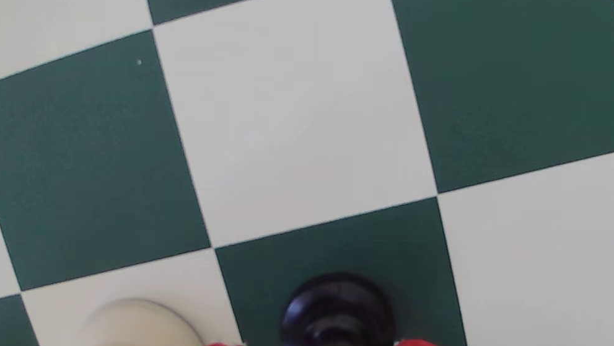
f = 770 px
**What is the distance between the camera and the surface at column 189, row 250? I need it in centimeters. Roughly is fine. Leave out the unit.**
13

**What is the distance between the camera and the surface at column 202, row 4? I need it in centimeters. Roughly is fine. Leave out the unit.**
12

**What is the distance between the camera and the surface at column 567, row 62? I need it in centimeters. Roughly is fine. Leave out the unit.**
12

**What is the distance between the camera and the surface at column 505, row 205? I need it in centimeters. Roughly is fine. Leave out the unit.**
12

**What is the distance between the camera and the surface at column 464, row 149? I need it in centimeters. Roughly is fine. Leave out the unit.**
12

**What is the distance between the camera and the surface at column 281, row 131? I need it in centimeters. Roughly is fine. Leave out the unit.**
12

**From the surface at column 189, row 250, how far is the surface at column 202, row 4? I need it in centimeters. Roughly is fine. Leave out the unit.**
4

